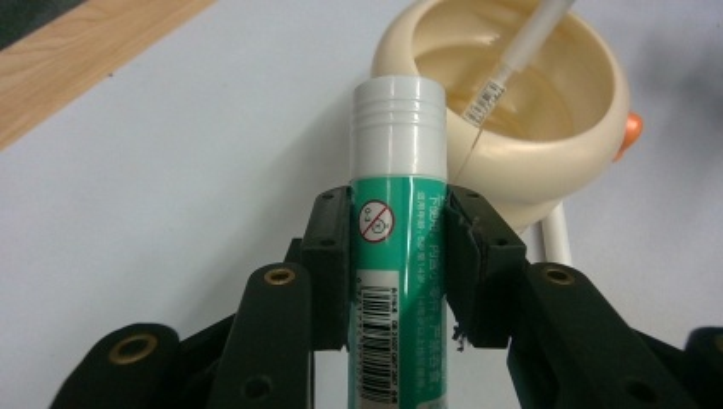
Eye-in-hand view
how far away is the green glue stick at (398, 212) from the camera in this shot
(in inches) 3.2 inches from the camera.
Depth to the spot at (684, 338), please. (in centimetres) About 19.9 centimetres.
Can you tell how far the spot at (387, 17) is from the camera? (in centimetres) Estimated at 28.5 centimetres.
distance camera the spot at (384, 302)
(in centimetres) Depth: 8.2 centimetres.
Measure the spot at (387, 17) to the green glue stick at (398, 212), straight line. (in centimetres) 25.2 centimetres or so.
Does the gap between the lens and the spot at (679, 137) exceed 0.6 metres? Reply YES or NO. NO
